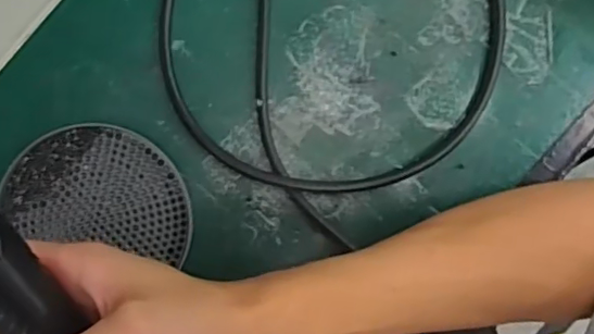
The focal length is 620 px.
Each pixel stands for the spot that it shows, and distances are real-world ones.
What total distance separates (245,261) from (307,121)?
9.3 cm

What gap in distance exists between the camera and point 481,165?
0.393 metres

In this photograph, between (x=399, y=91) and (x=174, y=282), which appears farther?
(x=399, y=91)

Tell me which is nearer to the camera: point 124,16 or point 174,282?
point 174,282

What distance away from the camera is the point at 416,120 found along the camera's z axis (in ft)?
1.267

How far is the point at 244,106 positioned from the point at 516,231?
0.164 m

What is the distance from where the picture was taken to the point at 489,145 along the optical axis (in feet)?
1.290

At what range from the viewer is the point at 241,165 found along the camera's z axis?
37.3 centimetres

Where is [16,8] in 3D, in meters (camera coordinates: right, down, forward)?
(-0.171, -0.097, 0.359)

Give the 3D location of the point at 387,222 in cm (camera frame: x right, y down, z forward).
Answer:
(5.3, 3.4, 38.5)

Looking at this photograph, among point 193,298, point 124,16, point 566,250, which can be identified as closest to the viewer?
point 193,298

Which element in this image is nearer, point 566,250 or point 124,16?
point 566,250

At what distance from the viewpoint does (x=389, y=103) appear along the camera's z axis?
386 mm

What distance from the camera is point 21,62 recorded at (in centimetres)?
35.9

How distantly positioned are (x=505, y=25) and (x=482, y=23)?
0.013 metres

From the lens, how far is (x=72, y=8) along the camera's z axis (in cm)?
36.5

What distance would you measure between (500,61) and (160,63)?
20.5 cm

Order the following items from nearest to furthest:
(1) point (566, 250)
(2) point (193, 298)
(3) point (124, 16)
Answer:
(2) point (193, 298) < (1) point (566, 250) < (3) point (124, 16)

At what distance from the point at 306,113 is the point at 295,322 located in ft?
0.444

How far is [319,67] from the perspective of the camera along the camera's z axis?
0.382m

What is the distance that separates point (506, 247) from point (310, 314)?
0.346 feet

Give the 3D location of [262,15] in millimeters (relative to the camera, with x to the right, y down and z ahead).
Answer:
(-22, -90, 373)

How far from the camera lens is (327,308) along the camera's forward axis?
304mm
